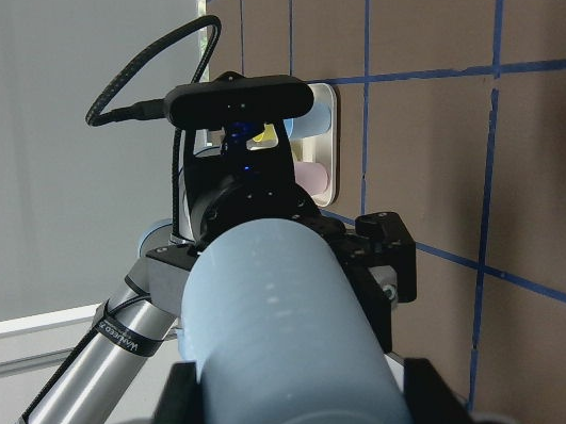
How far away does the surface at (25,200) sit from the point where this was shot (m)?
1.898 meters.

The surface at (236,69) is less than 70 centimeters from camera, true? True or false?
False.

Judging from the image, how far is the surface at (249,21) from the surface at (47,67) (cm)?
110.8 centimeters.

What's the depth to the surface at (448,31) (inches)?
24.4 inches.

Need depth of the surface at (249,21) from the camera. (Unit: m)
1.102 meters.

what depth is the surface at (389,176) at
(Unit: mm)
752 millimeters.

